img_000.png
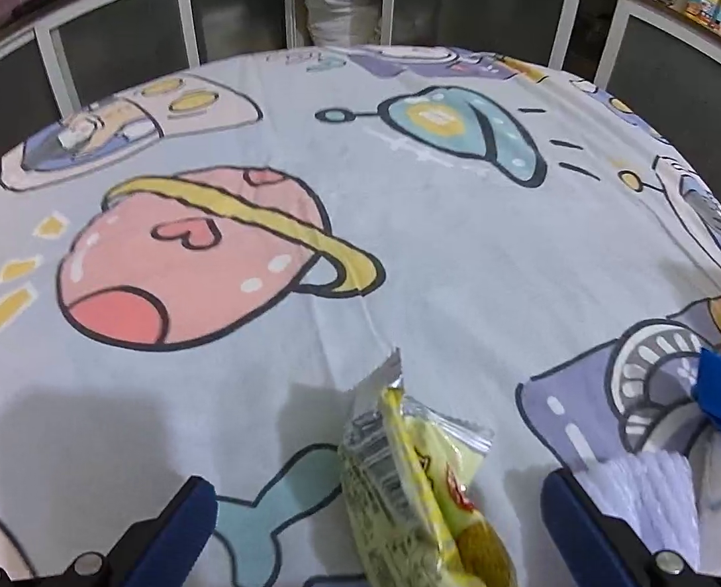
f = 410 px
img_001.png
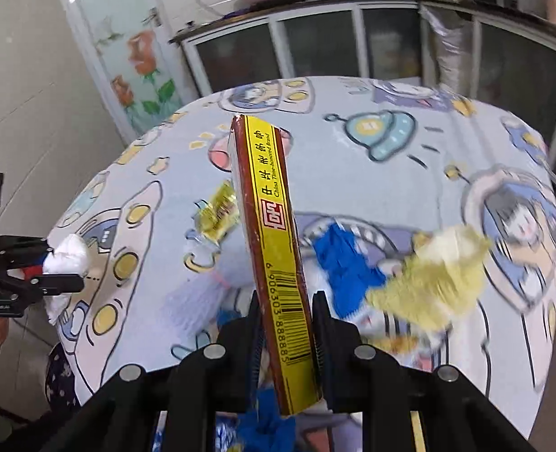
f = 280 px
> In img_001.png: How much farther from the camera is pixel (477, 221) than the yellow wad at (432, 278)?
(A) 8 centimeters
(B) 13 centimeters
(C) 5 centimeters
(C) 5 centimeters
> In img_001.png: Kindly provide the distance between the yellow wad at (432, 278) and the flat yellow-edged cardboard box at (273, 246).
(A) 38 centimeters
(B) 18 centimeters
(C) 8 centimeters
(B) 18 centimeters
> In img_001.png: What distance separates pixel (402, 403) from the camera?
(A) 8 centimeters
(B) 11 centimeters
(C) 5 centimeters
(C) 5 centimeters
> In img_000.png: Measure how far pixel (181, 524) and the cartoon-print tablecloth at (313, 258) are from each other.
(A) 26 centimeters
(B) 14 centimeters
(B) 14 centimeters
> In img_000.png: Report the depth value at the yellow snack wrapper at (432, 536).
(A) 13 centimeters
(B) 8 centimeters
(B) 8 centimeters
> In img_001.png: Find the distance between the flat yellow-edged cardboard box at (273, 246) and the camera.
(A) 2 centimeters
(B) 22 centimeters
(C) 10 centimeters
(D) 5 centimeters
(C) 10 centimeters
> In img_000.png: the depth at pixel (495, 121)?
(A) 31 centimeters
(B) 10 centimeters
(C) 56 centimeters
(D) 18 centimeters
(A) 31 centimeters
